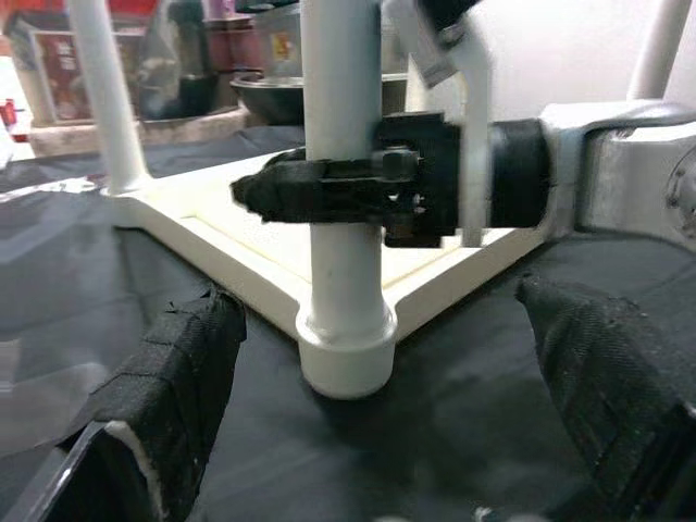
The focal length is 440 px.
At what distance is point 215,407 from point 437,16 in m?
0.147

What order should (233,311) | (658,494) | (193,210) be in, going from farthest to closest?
(193,210), (233,311), (658,494)

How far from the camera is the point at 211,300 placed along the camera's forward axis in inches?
3.50

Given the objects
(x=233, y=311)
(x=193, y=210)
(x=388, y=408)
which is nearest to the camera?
(x=233, y=311)

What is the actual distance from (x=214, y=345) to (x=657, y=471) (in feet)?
0.243

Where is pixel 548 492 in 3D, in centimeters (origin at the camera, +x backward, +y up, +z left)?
(-17.7, -9.3, -7.9)

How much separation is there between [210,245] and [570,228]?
0.225 m

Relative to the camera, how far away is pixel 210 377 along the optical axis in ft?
0.269

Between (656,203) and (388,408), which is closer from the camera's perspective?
(656,203)

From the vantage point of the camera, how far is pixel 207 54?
940 millimetres

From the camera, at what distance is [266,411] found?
0.713 feet

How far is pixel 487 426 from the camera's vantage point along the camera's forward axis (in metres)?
0.207

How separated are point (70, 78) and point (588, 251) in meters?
0.927

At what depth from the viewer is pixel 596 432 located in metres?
0.075

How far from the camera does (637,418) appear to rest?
0.066 m

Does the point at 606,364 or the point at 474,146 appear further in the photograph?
the point at 474,146

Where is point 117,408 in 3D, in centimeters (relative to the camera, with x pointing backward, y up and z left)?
(-6.1, -2.0, 3.2)

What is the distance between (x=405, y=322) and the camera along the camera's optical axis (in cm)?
25.3

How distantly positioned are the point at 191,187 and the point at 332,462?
32.3 cm

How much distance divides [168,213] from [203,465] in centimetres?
31.8

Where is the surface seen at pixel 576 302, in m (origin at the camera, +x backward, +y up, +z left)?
(-0.085, -0.008, -0.043)

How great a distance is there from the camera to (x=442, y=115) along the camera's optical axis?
17.5 cm
